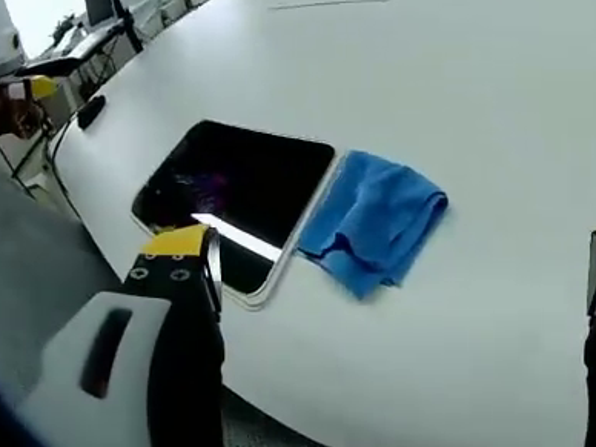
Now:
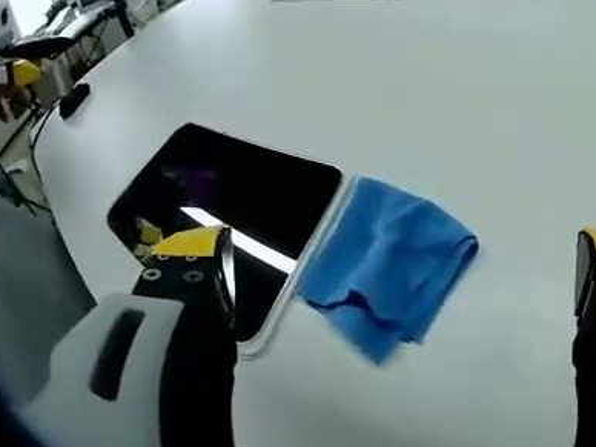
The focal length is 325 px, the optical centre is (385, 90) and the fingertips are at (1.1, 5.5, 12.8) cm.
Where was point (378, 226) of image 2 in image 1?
[361, 186]
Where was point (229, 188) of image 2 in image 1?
[240, 170]
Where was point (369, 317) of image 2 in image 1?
[353, 258]
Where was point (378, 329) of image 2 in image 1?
[361, 269]
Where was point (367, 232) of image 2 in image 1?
[353, 192]
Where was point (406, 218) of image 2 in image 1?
[386, 181]
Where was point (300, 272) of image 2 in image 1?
[299, 231]
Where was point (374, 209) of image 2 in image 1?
[359, 175]
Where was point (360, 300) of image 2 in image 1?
[345, 243]
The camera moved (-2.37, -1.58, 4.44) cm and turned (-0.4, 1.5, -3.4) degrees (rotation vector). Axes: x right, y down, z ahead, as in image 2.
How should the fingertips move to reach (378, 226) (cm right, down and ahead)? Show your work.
Match in image 1: (361, 186)
Lens distortion: too large to triangulate
Estimated depth ≈ 20.0 cm
Right of the camera ≈ -0.5 cm
Down from the camera ≈ 8.9 cm
Offset = (right, down, depth) - fingertips = (-0.5, 8.9, 20.0) - (1.1, 5.5, 12.8) = (-1.6, 3.4, 7.2) cm
Between the fingers? no
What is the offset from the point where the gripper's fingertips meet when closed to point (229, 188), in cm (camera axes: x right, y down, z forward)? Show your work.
Match in image 1: (240, 170)
Lens distortion: too large to triangulate
Estimated depth ≈ 24.5 cm
Right of the camera ≈ -13.3 cm
Down from the camera ≈ 8.3 cm
Offset = (right, down, depth) - fingertips = (-13.3, 8.3, 24.5) - (1.1, 5.5, 12.8) = (-14.4, 2.8, 11.7) cm
Between the fingers? no
